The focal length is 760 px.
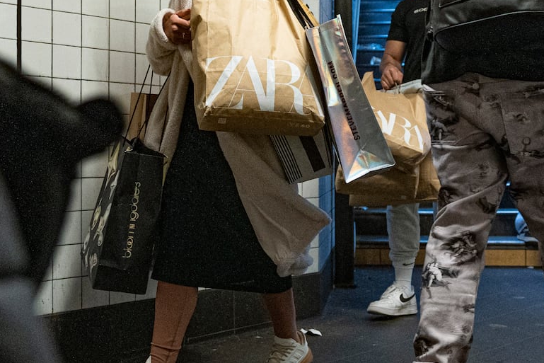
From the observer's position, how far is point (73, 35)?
1.06 feet

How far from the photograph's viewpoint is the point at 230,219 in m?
1.92

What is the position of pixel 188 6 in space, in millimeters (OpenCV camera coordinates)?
(-176, -370, 1590)

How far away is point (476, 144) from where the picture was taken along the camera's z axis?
5.43 ft

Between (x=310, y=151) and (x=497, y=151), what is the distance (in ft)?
1.46

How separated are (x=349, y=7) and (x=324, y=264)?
1.18 m

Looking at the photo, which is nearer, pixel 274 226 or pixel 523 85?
pixel 523 85

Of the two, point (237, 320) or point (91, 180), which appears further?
point (237, 320)

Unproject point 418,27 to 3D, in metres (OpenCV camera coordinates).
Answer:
(0.61, -0.65, 3.13)

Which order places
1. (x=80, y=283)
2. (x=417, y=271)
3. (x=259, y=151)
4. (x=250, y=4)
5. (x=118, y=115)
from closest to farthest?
1. (x=118, y=115)
2. (x=80, y=283)
3. (x=250, y=4)
4. (x=259, y=151)
5. (x=417, y=271)

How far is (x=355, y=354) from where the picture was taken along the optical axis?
2425 mm

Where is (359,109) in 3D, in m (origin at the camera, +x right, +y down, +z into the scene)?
(0.17, -0.14, 1.44)

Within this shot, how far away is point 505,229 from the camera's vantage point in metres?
5.14

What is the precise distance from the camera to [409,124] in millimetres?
2399

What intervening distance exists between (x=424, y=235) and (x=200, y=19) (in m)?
3.89

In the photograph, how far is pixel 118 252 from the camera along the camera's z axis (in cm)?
73

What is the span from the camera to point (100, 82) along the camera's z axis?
322 mm

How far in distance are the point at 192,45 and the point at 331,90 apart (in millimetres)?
313

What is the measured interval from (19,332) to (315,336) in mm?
2447

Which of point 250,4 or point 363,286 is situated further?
point 363,286

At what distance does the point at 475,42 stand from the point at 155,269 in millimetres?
926

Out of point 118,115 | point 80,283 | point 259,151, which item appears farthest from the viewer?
point 259,151

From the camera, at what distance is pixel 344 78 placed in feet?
4.82
